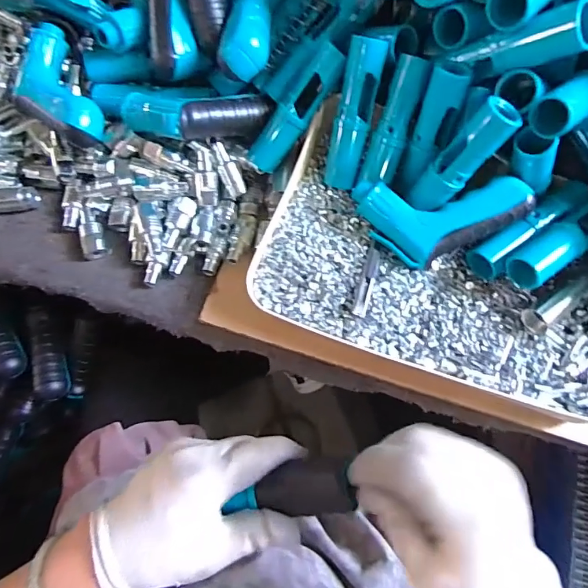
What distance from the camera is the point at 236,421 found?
920 millimetres

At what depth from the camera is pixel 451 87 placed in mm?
331

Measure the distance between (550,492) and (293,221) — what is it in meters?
0.453

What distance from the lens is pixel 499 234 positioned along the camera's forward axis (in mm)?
365

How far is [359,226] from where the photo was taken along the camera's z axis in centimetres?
38.8

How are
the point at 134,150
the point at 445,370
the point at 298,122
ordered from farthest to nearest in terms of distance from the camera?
the point at 134,150, the point at 298,122, the point at 445,370

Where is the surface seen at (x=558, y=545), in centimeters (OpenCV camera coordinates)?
(30.5, 29.0, 50.6)

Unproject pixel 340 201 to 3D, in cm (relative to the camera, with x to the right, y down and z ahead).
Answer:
(4.2, -8.5, 40.3)

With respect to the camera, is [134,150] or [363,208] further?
[134,150]

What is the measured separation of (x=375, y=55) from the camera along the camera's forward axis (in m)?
0.350

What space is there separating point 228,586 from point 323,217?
0.343 metres

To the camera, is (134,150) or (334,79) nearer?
(334,79)

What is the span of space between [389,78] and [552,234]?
7.21 inches

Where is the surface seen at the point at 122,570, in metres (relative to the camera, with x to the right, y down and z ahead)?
(-0.101, 0.163, 0.260)

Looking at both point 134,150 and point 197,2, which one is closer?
point 197,2

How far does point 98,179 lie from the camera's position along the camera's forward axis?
1.386ft

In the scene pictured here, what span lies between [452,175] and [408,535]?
0.256m

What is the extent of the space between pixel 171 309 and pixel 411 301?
0.218 m

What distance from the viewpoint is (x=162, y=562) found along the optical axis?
0.263 m

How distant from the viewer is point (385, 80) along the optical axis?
365 mm

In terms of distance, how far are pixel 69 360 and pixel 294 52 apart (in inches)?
16.59

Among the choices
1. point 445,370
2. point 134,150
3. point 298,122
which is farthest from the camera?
point 134,150

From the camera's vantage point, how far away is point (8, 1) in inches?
18.68
